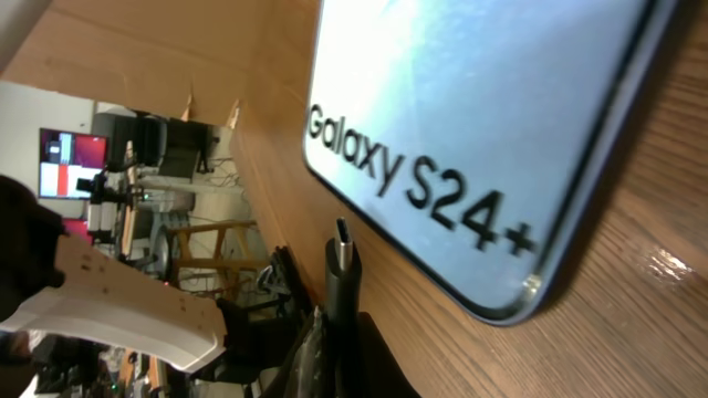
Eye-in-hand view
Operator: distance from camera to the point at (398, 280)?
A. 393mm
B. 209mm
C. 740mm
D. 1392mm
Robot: A
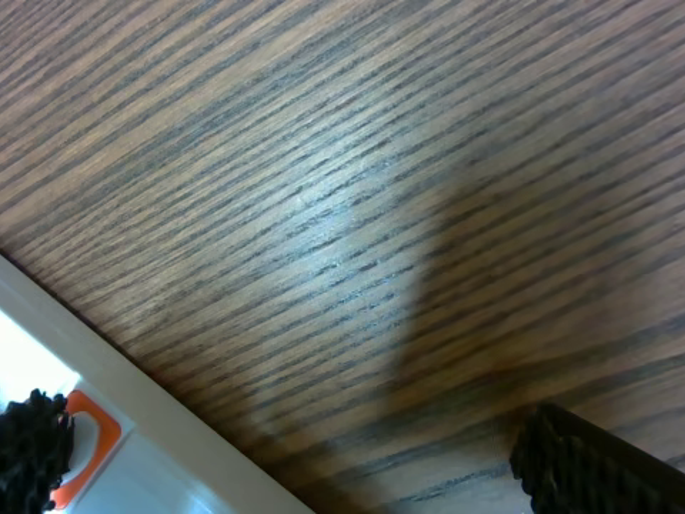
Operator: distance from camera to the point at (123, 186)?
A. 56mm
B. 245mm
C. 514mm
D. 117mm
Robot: D
